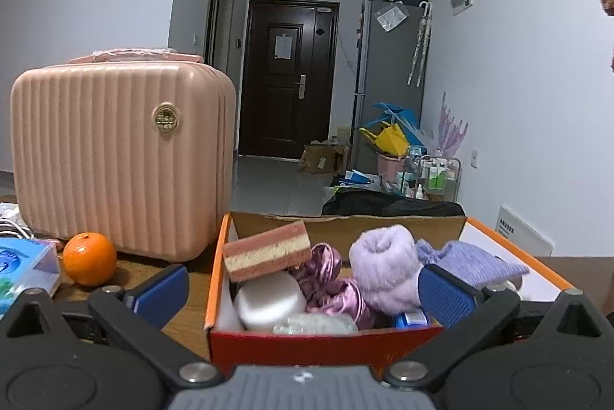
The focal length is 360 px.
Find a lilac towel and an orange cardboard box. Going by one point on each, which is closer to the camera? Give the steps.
Lilac towel: pixel (385, 261), depth ~ 26.5 cm
Orange cardboard box: pixel (233, 346), depth ~ 20.4 cm
Compare the depths: 20.4 < 26.5
Closer: orange cardboard box
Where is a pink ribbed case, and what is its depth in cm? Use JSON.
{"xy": [96, 166], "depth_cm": 36.7}
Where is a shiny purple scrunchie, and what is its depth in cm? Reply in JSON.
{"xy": [329, 294], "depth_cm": 31.0}
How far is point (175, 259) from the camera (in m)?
0.40
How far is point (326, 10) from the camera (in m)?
4.29
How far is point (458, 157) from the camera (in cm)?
193.9
